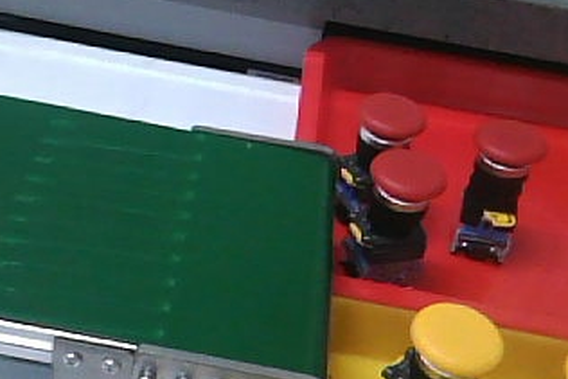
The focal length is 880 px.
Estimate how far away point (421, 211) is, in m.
0.44
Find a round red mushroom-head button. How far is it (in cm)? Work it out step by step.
Pixel: (511, 142)
Edges: (477, 144), (547, 144)
Apparent size = 547 - 477 = 70 px
Actual size ≈ 3.7 cm
Depth = focal length · actual size / apparent size = 880 · 3.7 / 70 = 46.5 cm
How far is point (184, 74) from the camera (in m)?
0.63
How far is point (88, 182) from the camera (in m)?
0.42
